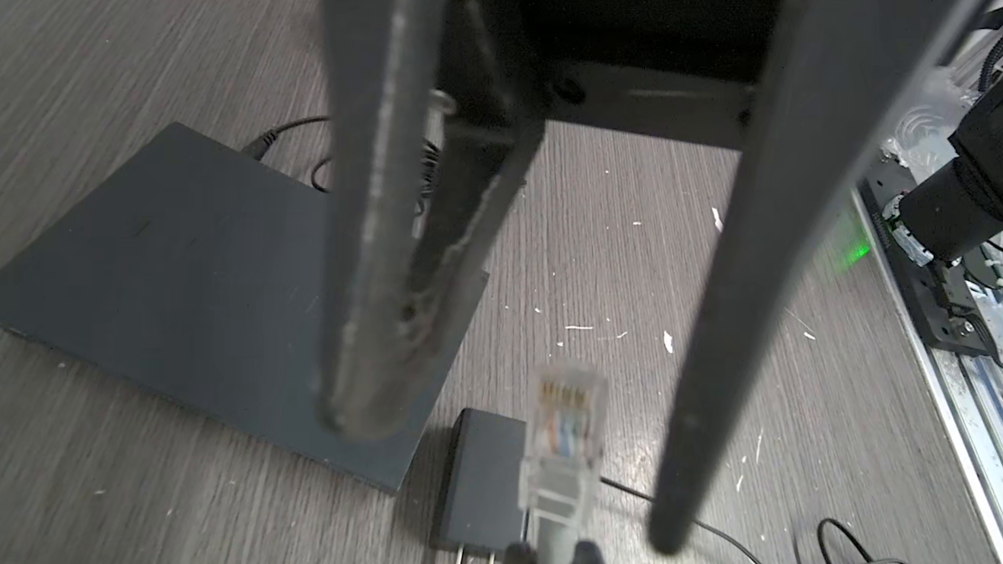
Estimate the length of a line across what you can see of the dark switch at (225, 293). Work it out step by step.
Physical span ≈ 10.5 cm
Edges: (177, 405), (279, 172)
Span in the image = √((279 - 177)² + (405 - 172)²) = 254 px
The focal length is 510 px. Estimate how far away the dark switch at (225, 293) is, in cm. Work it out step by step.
Distance from the camera = focal length · physical span / span in the image = 510 · 10.5 / 254 = 21.1 cm
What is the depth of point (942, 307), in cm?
40.0
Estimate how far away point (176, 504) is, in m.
0.186
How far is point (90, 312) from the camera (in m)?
0.185
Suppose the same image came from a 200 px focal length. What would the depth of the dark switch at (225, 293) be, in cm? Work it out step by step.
Distance from the camera = focal length · physical span / span in the image = 200 · 10.5 / 254 = 8.3 cm
